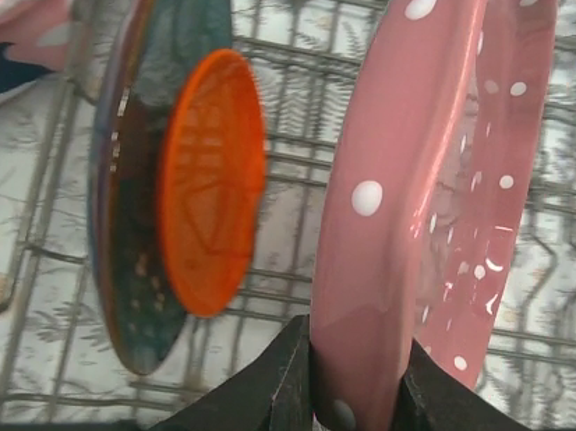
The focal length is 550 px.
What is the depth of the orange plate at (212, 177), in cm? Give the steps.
Actual span ≈ 14.2 cm
Opposite edges: (198, 316), (224, 49)
Apparent span = √((224 - 198)² + (316 - 49)²) = 268 px
Distance = focal length × actual span / apparent span = 550 × 14.2 / 268 = 29.1 cm
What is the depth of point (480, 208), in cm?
25.7
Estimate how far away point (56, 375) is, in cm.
35.7
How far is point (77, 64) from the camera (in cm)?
38.3
